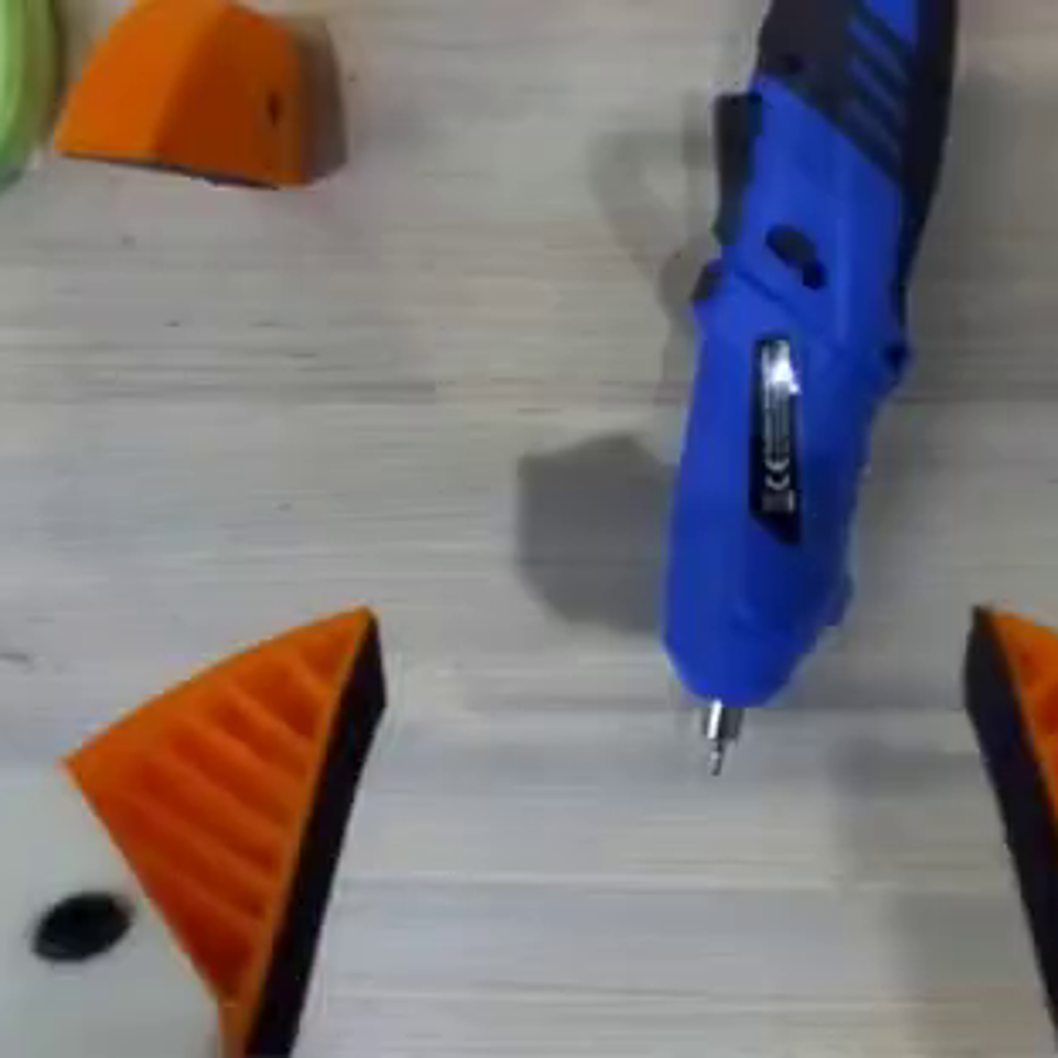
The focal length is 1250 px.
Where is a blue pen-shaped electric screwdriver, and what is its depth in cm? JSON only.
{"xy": [831, 137], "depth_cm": 28.5}
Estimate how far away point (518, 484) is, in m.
0.35
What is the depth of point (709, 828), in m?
0.37
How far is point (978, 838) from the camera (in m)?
0.37
